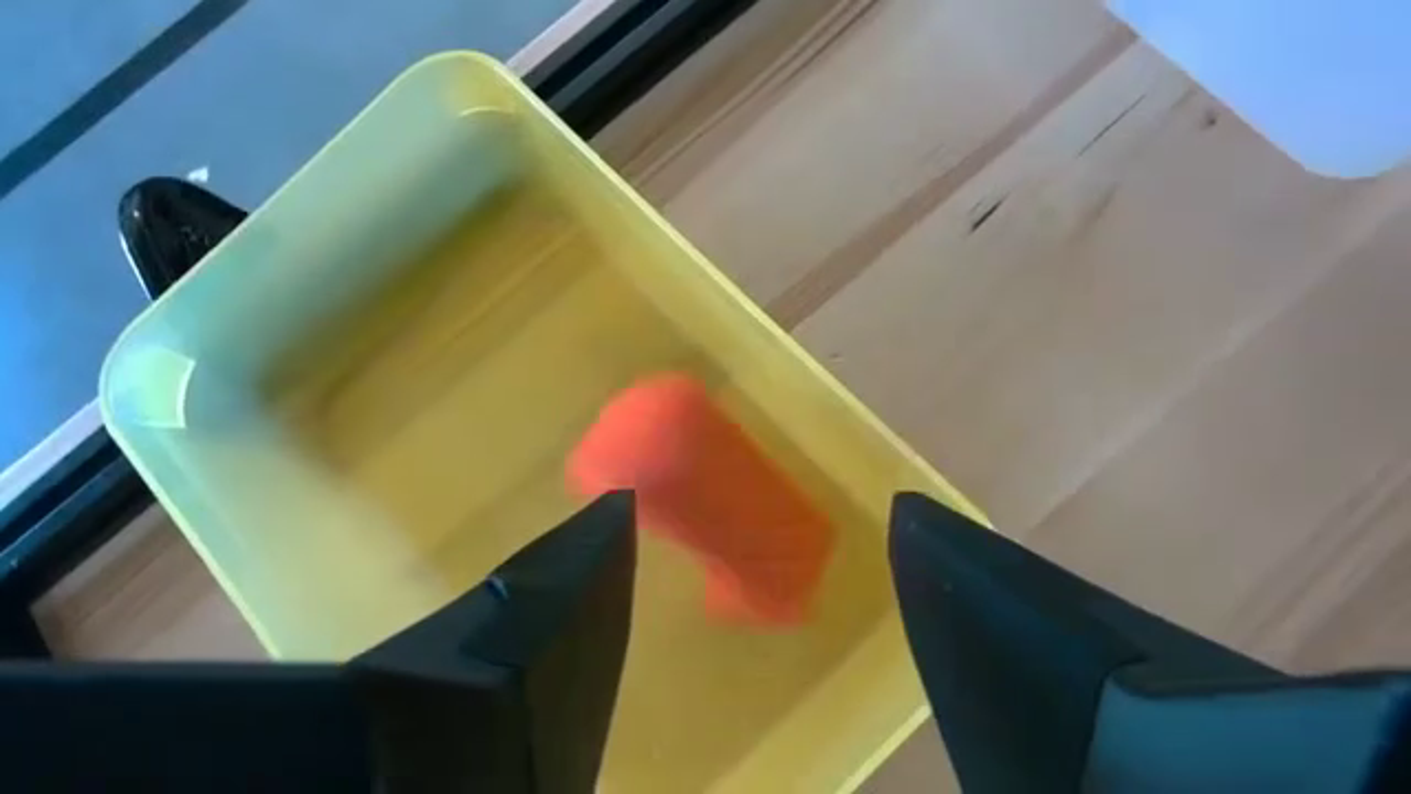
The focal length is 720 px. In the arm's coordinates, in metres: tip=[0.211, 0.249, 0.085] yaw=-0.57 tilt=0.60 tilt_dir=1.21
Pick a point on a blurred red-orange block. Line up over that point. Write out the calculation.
Blurred red-orange block: pixel (706, 497)
Where the gripper would land: (795, 549)
Gap right in the image ≈ -0.023 m
Gap up in the image ≈ 0.014 m
Image right, in the arm's axes = (cos(yaw), sin(yaw)) = (cos(-0.57), sin(-0.57)) = (0.842, -0.540)
Image up, in the arm's axes = (-sin(yaw), cos(yaw)) = (0.540, 0.842)
Move = gap right * image right + gap up * image up = -0.023 * (0.842, -0.540) + 0.014 * (0.540, 0.842) = (-0.012, 0.024) m
Goal = tip + move = (0.211, 0.249) + (-0.012, 0.024) = (0.199, 0.273) m
Length of the move = sqrt((-0.012)^2 + 0.024^2) = 0.027 m
Lined up to begin with (within 0.02 m)? 0.027 >= 0.02, so no
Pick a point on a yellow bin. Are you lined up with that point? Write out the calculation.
Yellow bin: pixel (155, 376)
Where the gripper would land: (795, 549)
Gap right in the image ≈ -0.159 m
Gap up in the image ≈ 0.043 m
Image right, in the arm's axes = (cos(yaw), sin(yaw)) = (cos(-0.57), sin(-0.57)) = (0.842, -0.540)
Image up, in the arm's axes = (-sin(yaw), cos(yaw)) = (0.540, 0.842)
Move = gap right * image right + gap up * image up = -0.159 * (0.842, -0.540) + 0.043 * (0.540, 0.842) = (-0.111, 0.122) m
Goal = tip + move = (0.211, 0.249) + (-0.111, 0.122) = (0.100, 0.371) m
Length of the move = sqrt((-0.111)^2 + 0.122^2) = 0.165 m
Lined up (within 0.02 m)? 0.165 >= 0.02, so no
